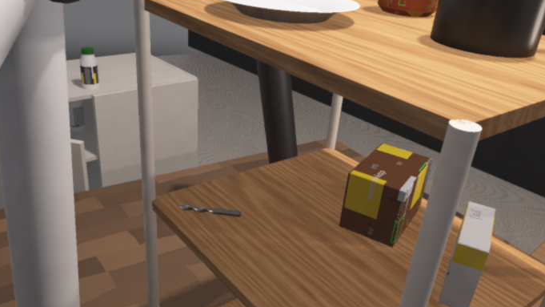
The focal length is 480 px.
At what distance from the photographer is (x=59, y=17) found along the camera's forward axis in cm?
33.7

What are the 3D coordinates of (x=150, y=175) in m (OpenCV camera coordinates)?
(-0.143, 0.026, 0.562)

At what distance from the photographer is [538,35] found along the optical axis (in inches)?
14.85

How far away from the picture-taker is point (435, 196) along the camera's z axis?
244 millimetres

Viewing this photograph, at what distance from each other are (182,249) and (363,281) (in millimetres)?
490

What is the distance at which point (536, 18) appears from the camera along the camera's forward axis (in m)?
0.37

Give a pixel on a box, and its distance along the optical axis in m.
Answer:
[384, 193], 0.515 m

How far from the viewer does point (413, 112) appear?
0.25 meters

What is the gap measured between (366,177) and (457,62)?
0.20 m

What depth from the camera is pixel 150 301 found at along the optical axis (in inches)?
25.43

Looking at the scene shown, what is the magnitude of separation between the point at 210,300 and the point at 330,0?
51.5 cm

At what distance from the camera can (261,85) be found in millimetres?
831

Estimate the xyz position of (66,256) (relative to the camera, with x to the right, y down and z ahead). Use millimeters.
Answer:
(-168, 84, 391)

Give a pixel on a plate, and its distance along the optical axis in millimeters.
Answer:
(283, 2), 494 millimeters

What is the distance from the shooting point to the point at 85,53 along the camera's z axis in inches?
49.64
